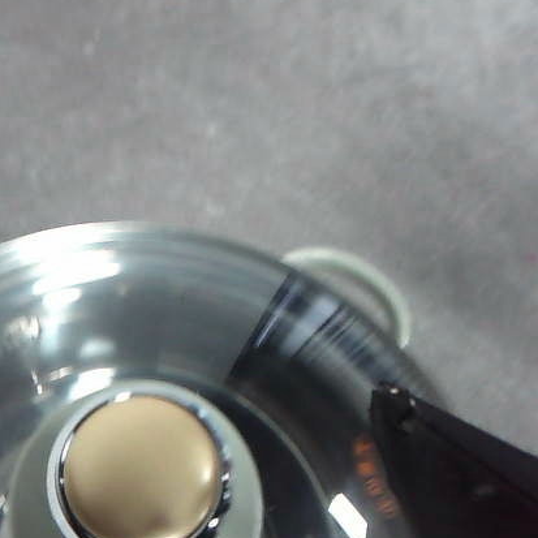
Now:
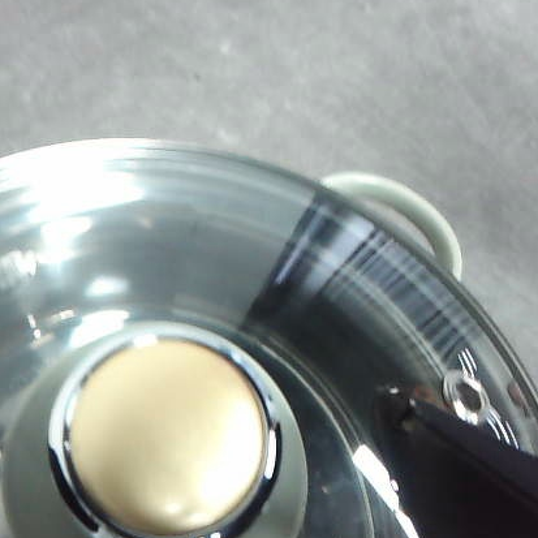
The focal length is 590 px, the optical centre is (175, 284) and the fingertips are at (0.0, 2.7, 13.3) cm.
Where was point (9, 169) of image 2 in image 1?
[19, 251]
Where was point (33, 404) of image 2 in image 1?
[34, 450]
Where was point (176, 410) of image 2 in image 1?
[148, 454]
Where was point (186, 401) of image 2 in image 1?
[156, 447]
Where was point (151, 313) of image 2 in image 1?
[138, 371]
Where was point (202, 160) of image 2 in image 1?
[182, 242]
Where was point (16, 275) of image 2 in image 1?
[21, 338]
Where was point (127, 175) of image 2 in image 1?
[117, 253]
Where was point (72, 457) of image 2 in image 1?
[65, 491]
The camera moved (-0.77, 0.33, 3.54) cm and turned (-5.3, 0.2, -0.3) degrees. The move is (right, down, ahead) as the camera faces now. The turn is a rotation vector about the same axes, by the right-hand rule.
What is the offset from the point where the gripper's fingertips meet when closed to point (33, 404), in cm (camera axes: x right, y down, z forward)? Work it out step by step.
Same point in image 1: (34, 450)
Lens distortion: small, but the parallax is too slight for a reliable depth
Depth by eye ≈ 14.2 cm
Right of the camera = (x − centre x) × depth ÷ focal length = (33 − 175) × 14.2 ÷ 590 = -3.4 cm
Down from the camera = (y − centre y) × depth ÷ focal length = (404 − 284) × 14.2 ÷ 590 = 2.9 cm
From the fingertips = (right, down, depth) − fingertips = (-3.4, 2.9, 14.2) − (0.0, 2.7, 13.3) = (-3.4, 0.2, 0.9) cm
If I closed now, would that point be between the fingertips? maybe
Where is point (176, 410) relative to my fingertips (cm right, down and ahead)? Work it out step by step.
Same point in image 1: (148, 454)
Lens distortion: small
Without the rotation = (148, 454) rotated by (5.3, -0.2, 0.3) degrees = (146, 396)
Disparity in x = 146 − 176 = -30 px
Pixels from centre = 146 − 175 = -29 px
Depth = (focal length × move right − pixels from centre × move ahead) ÷ disparity = (590 × (-0.77) − (-29) × 3.54) ÷ (-30) = (-454.3 − (-102.66)) ÷ (-30) = -351.64 ÷ (-30) = 11.7 cm
Right of the camera = (x − centre x) × depth ÷ focal length = (176 − 175) × 11.7 ÷ 590 = 0.0 cm
Down from the camera = (y − centre y) × depth ÷ focal length = (410 − 284) × 11.7 ÷ 590 = 2.5 cm
From the fingertips = (right, down, depth) − fingertips = (0.0, 2.5, 11.7) − (0.0, 2.7, 13.3) = (0.0, -0.2, -1.6) cm
If I closed now, would that point be between the fingertips? yes
